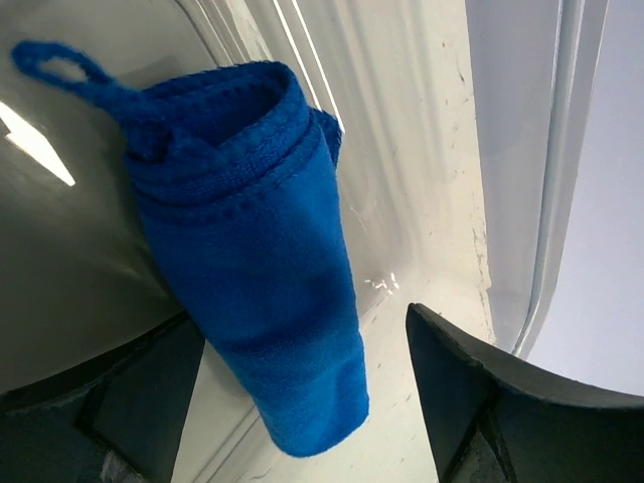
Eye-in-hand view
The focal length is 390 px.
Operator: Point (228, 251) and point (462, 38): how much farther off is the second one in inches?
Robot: 4.7 inches.
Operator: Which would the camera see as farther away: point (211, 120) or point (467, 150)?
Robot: Point (467, 150).
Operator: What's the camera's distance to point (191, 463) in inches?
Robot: 7.2 inches.
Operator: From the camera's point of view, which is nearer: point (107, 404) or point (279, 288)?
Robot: Point (107, 404).
